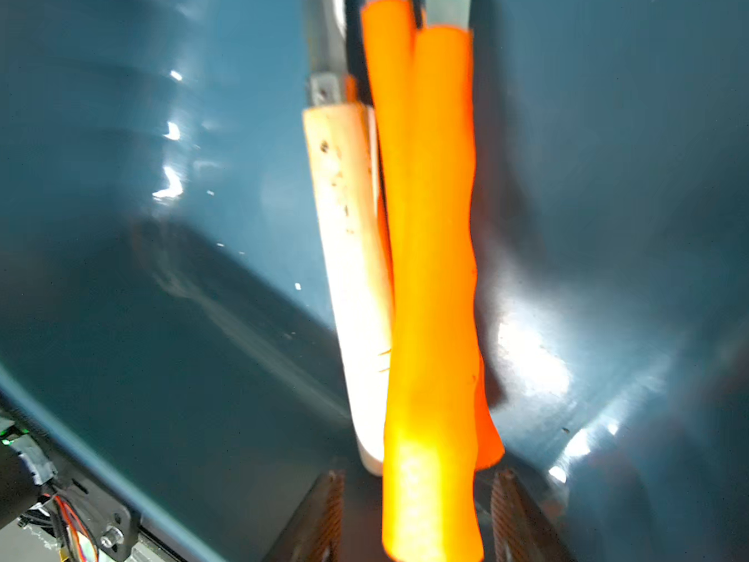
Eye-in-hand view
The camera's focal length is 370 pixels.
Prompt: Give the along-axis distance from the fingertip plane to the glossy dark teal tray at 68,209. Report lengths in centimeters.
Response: I'd say 8 centimeters.

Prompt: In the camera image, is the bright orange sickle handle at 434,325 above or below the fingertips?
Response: In the camera image, the bright orange sickle handle at 434,325 is above the fingertips.

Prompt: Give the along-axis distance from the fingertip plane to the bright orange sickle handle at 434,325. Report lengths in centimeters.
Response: I'd say 3 centimeters.

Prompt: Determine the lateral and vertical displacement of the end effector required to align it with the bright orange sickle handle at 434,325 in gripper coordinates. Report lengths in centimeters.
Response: Move the gripper 1 centimeter to the right and 3 centimeters up.

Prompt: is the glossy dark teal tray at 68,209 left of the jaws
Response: yes

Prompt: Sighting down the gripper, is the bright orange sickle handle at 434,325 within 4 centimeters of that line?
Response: yes

